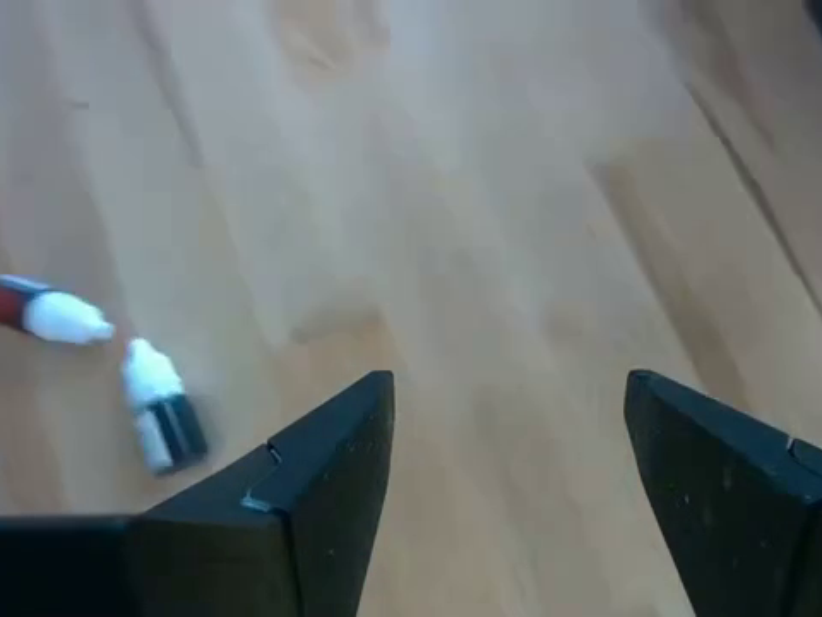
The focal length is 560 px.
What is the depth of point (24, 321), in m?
0.199
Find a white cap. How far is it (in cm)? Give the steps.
Pixel: (151, 377)
Endpoints: (124, 378), (170, 361)
Apparent span = sqrt((170 - 124)^2 + (378 - 361)^2) = 49 px
True span ≈ 1.6 cm
Distance = focal length * true span / apparent span = 560 * 1.6 / 49 = 18.3 cm
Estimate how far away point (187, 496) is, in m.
0.061
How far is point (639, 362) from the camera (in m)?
0.183
